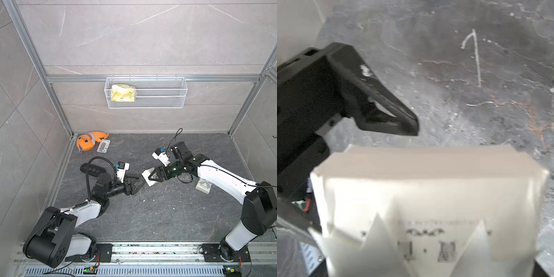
Input: Distance of the box @ (429, 189) from the lens?
Output: 71 mm
Input: Distance of the spot at pixel (487, 211) from the lens?
Output: 70 mm
Input: Distance of the spot at pixel (473, 62) from the lens?
Output: 272 mm
